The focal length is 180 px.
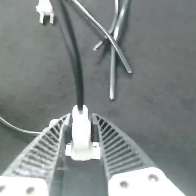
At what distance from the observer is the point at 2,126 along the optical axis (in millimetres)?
188

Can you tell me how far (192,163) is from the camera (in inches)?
6.08

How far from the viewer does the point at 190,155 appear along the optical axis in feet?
0.513

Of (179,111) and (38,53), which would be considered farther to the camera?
(38,53)

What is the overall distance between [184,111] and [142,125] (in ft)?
0.130

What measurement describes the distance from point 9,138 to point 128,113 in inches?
4.66

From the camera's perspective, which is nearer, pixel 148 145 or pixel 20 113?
pixel 148 145

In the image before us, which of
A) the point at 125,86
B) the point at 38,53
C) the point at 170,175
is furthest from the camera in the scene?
the point at 38,53

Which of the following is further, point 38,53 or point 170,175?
point 38,53

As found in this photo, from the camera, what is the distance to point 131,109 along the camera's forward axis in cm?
17.6

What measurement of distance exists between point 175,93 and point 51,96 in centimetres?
12.1

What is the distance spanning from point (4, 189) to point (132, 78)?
0.475 feet

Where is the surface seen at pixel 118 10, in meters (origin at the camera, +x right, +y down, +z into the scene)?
(0.024, -0.102, 0.214)

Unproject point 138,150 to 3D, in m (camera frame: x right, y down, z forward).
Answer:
(0.020, 0.026, 0.094)

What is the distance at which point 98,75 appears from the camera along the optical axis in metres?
0.192

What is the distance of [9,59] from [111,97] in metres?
0.128

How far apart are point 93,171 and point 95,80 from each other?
0.286ft

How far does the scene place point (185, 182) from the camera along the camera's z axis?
151mm

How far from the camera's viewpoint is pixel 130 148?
0.313 feet

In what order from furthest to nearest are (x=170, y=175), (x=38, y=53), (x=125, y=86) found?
(x=38, y=53) → (x=125, y=86) → (x=170, y=175)

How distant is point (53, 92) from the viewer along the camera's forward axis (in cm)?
19.3

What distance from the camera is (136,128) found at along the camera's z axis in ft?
0.556

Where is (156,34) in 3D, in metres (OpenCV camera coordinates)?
(0.062, -0.068, 0.198)
